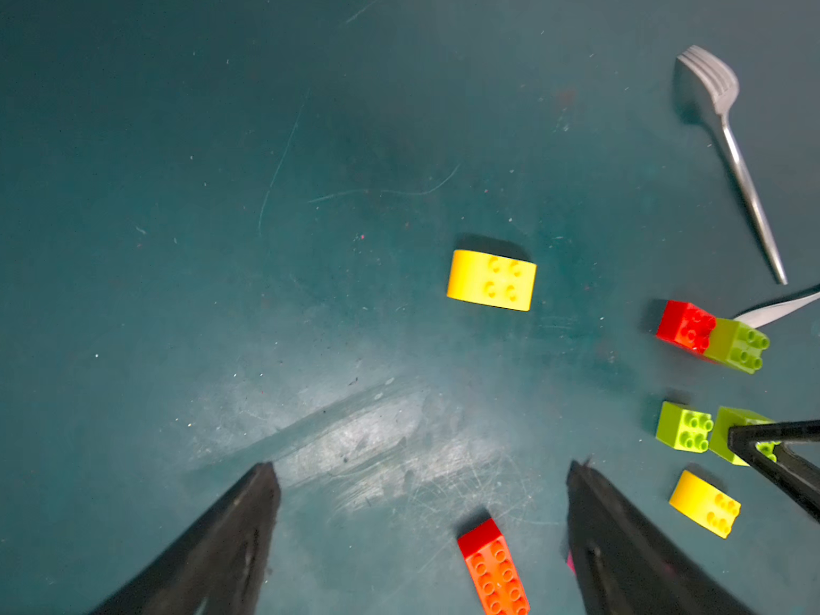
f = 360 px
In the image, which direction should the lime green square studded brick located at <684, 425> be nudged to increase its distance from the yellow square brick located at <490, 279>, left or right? Right.
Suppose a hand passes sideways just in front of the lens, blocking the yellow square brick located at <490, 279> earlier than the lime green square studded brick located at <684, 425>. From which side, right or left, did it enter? Left.
